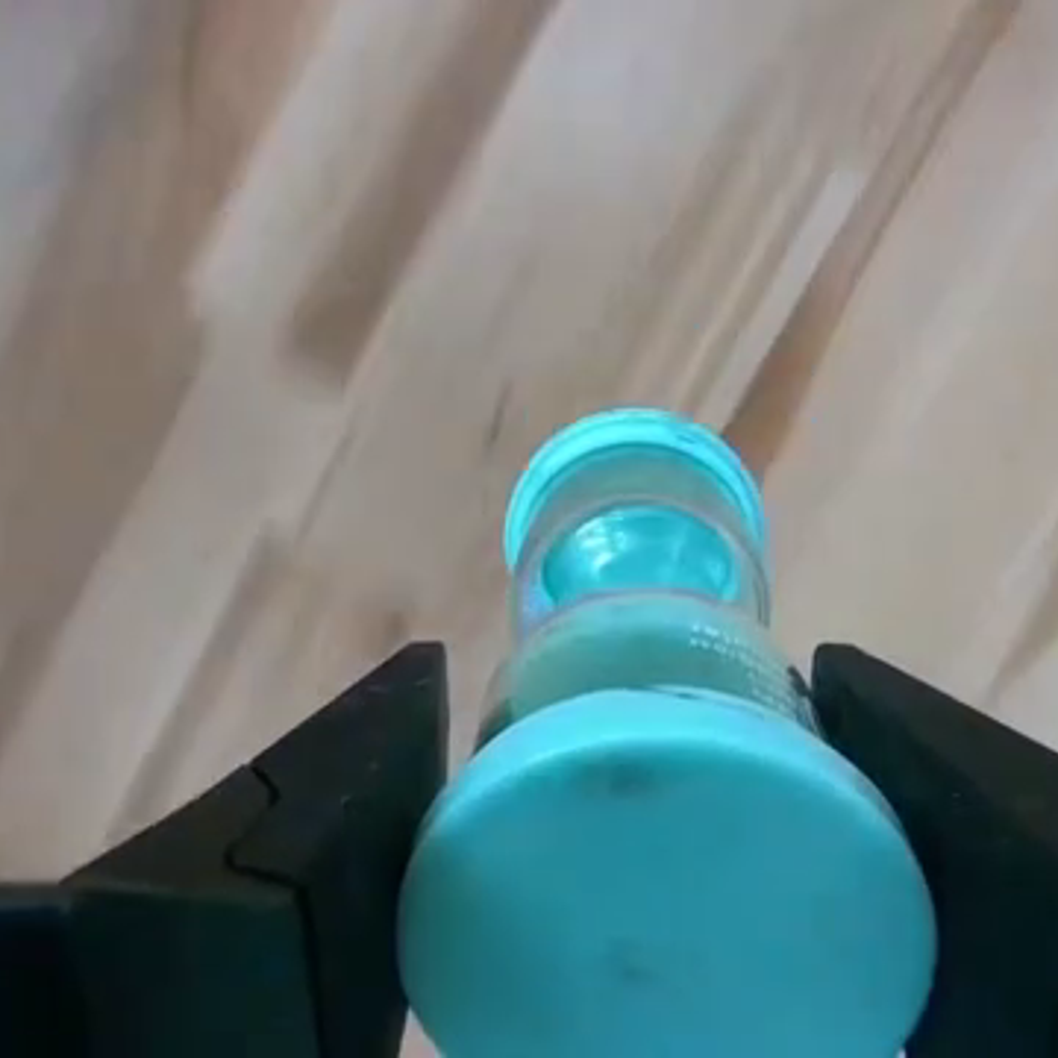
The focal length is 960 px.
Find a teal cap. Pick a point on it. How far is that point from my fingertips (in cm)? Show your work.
Where the fingertips would meet: pixel (623, 703), depth ≈ 11.0 cm
Teal cap: pixel (662, 906), depth ≈ 7.6 cm
Ahead = object depth - fingertip depth = 7.6 - 11.0 = -3.4 cm
Right of the fingertips ≈ 0.0 cm
Down from the fingertips ≈ 1.1 cm
Distance = √(ahead² + right² + down²) = √((-3.4)² + 0.0² + 1.1²) = 3.6 cm
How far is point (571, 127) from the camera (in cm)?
22.9
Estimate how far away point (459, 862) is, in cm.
7.7
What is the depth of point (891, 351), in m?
0.244
